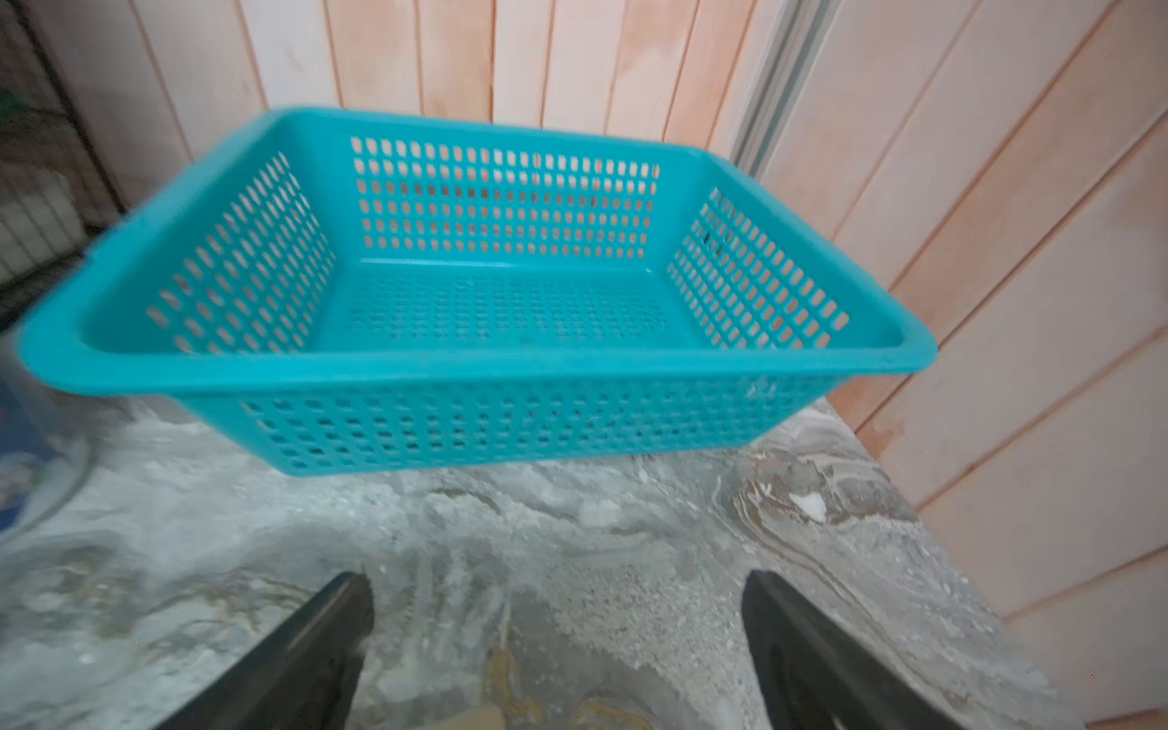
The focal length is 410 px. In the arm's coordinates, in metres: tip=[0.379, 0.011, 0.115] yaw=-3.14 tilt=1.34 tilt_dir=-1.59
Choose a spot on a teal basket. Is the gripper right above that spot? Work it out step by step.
Teal basket: pixel (480, 370)
Spot straight below the gripper: (538, 714)
Error right in the image ~ -0.032 m
Error up in the image ~ 0.068 m
Image right, in the arm's axes = (cos(yaw), sin(yaw)) = (cos(-3.14), sin(-3.14)) = (-1.000, -0.002)
Image up, in the arm's axes = (-sin(yaw), cos(yaw)) = (0.002, -1.000)
Move = error right * image right + error up * image up = -0.032 * (-1.000, -0.002) + 0.068 * (0.002, -1.000) = (0.032, -0.068) m
Target = tip + move = (0.379, 0.011) + (0.032, -0.068) = (0.411, -0.057) m
Distance to move = sqrt(0.032**2 + (-0.068)**2) = 0.075 m
Lined up (within 0.02 m)? 0.075 >= 0.02, so no
